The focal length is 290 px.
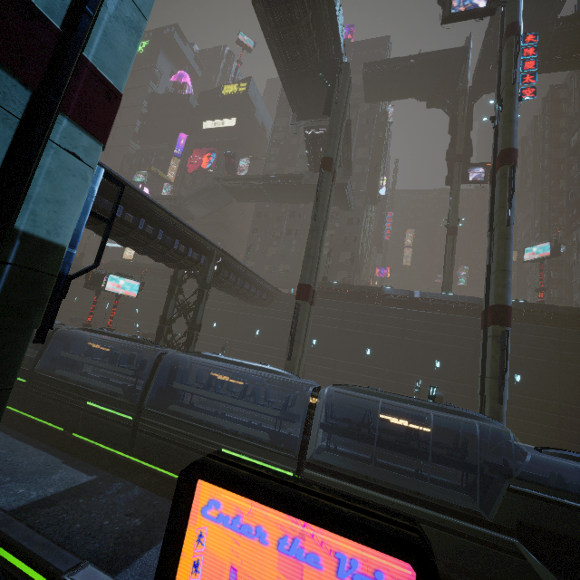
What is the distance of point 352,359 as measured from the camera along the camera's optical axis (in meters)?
28.8

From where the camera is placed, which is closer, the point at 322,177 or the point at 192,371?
the point at 322,177

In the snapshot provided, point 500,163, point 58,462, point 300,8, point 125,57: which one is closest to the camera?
point 125,57

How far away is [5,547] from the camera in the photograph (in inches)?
324

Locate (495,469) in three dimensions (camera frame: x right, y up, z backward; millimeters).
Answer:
(8029, -7037, -11344)

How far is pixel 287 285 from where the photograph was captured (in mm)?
45125

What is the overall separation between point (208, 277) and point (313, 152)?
19046 millimetres

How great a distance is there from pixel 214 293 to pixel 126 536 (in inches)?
1064

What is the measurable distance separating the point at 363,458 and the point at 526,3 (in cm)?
4148

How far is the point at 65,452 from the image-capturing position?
1483 centimetres

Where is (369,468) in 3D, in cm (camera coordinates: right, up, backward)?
(293, -657, -1070)

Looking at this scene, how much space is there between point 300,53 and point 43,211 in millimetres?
24905

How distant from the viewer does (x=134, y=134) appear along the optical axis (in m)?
73.6

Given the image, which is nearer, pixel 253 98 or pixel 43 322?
pixel 43 322

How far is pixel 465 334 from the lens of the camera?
2609 centimetres

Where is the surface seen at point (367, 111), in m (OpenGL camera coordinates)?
(12.92, 29.69, -48.34)

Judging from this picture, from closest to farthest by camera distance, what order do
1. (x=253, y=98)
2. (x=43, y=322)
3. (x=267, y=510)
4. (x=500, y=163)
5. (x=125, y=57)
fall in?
1. (x=43, y=322)
2. (x=125, y=57)
3. (x=267, y=510)
4. (x=500, y=163)
5. (x=253, y=98)

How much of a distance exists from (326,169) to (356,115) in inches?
1384

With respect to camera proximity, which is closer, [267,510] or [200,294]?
[267,510]

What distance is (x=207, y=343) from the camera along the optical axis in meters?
34.0

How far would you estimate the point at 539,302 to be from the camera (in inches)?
1353

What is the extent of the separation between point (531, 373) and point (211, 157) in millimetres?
55317

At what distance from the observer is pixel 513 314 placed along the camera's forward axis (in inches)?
1022
